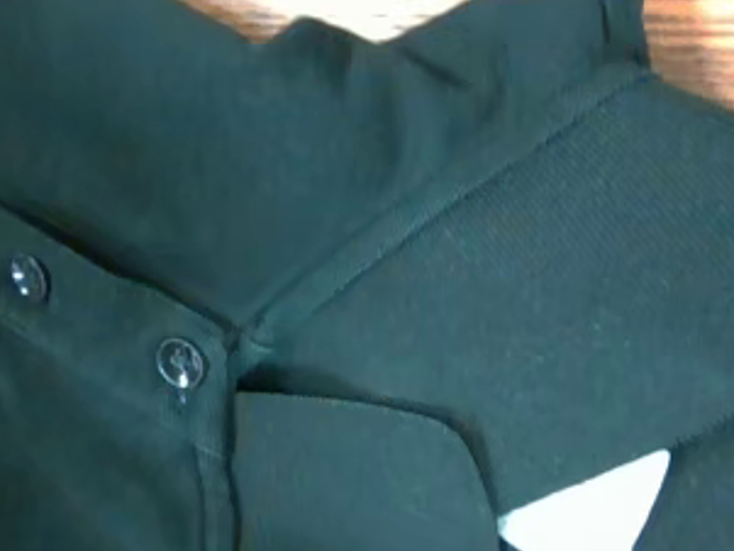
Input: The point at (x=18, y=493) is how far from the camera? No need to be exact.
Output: 21cm
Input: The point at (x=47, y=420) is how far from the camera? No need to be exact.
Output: 20cm
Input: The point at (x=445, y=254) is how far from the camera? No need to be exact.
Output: 16cm
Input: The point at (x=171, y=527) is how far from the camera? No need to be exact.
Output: 19cm
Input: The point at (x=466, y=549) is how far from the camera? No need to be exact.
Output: 17cm
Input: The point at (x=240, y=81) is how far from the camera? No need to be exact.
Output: 17cm
